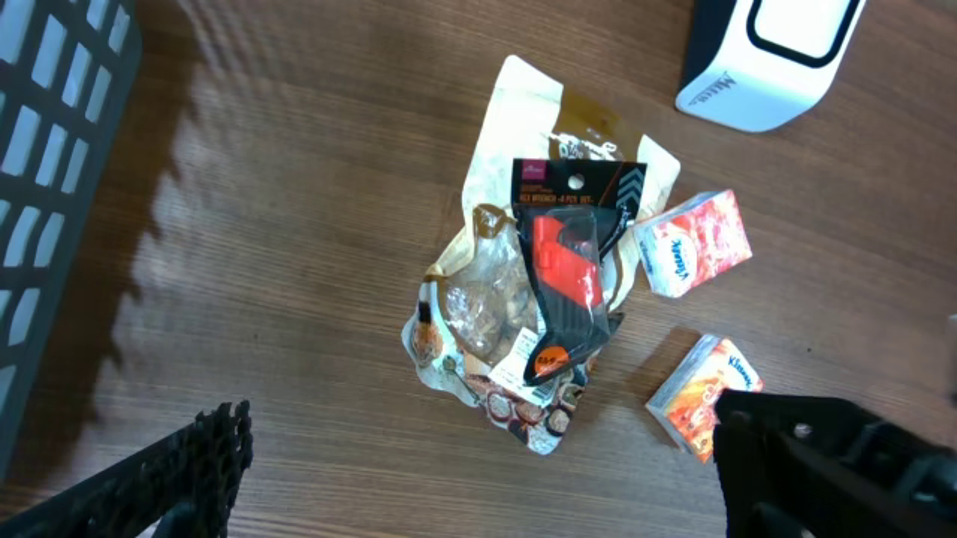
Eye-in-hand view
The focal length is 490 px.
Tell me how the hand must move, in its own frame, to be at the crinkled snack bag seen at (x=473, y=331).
0.3 cm left / 8.7 cm down / 17.2 cm forward
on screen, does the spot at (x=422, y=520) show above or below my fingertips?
Below
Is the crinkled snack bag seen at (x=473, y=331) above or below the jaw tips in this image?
Above
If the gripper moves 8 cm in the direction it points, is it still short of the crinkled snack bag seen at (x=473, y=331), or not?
Yes
